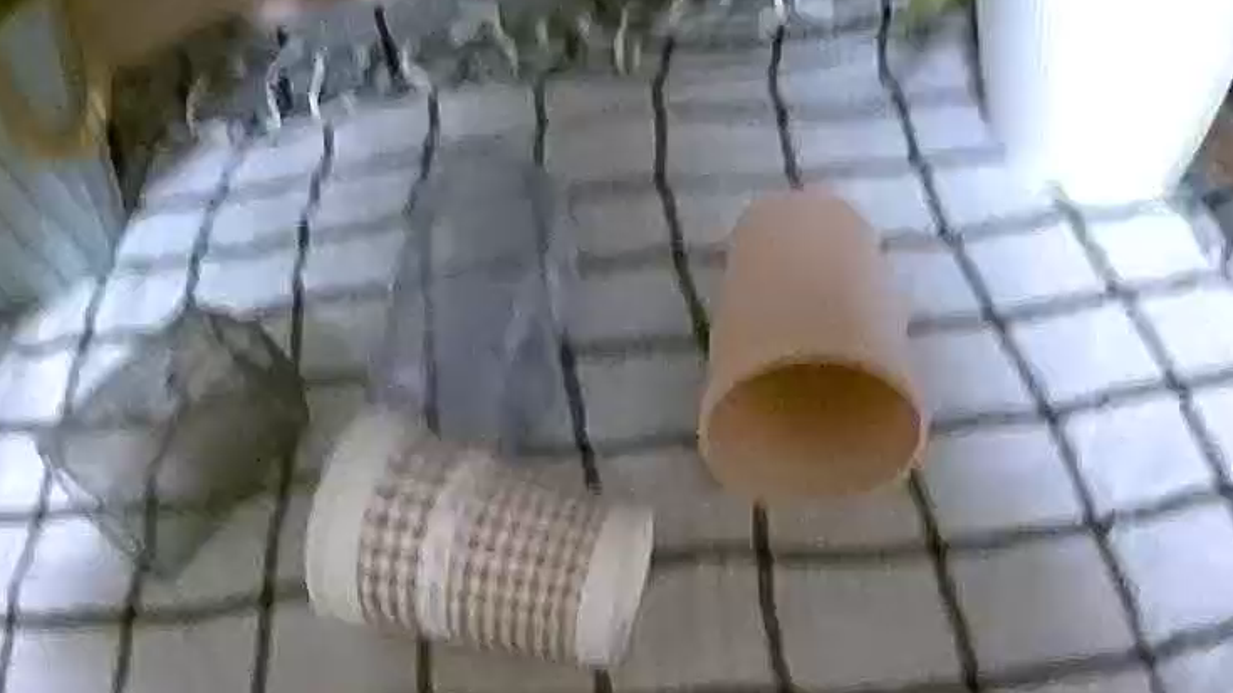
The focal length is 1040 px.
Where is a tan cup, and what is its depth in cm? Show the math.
Position in the image: (809, 403)
Opposite edges: (812, 190), (812, 499)
Size in pixels = 499 − 190 = 309 px
True size ≈ 11.7 cm
Distance from the camera = focal length × true size ÷ size in pixels = 1040 × 11.7 ÷ 309 = 39.4 cm
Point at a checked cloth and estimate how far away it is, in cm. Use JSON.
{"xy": [1190, 494], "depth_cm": 35.0}
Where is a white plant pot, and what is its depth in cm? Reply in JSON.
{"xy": [1116, 10], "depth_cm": 37.3}
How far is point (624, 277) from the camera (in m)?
0.44
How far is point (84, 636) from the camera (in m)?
0.34
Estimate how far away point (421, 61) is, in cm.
54.3
